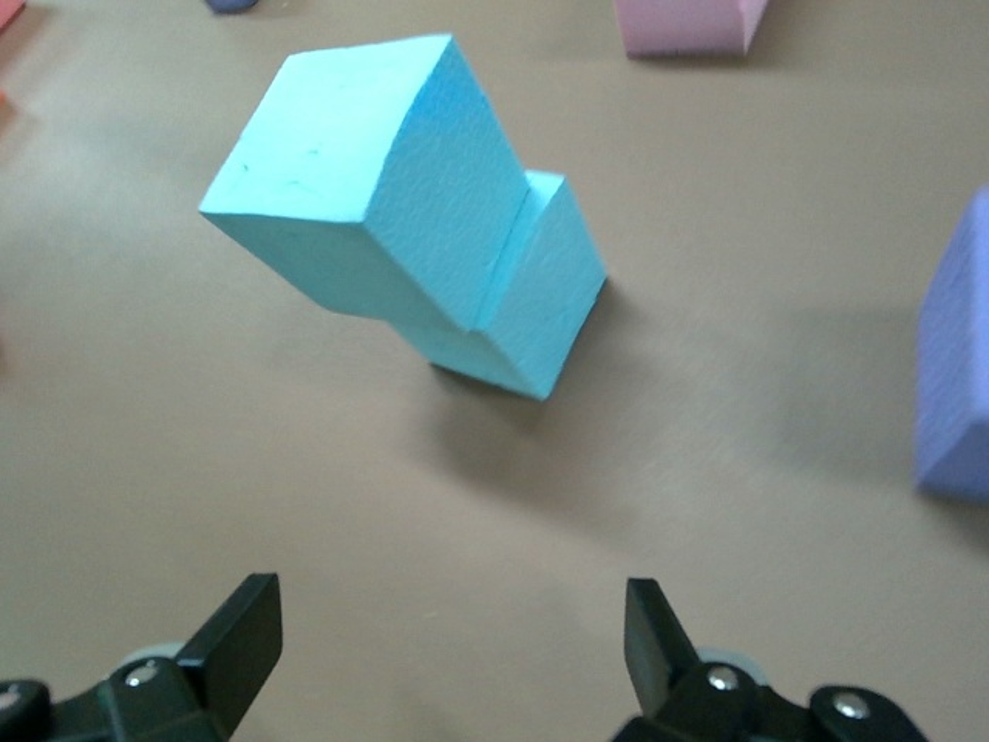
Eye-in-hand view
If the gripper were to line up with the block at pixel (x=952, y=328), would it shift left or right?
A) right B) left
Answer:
A) right
